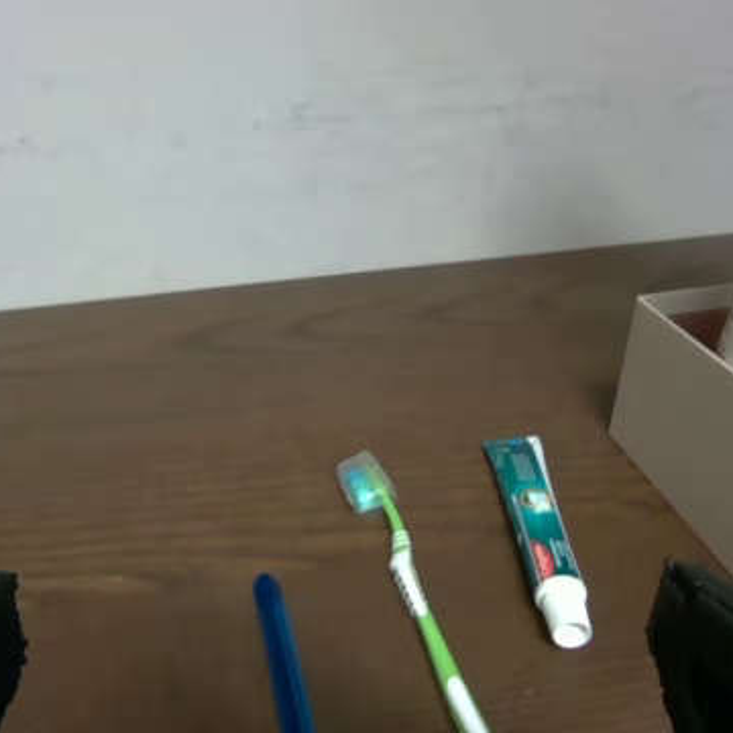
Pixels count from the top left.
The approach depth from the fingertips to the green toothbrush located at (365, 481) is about 22.7 centimetres.
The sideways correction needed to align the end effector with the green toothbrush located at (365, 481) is 2.3 centimetres to the right.
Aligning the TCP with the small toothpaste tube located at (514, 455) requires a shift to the right.
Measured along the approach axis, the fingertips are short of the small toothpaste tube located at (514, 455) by 23.8 centimetres.
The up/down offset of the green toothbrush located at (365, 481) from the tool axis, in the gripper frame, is 14.3 centimetres down.
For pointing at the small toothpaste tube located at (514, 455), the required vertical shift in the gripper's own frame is down.
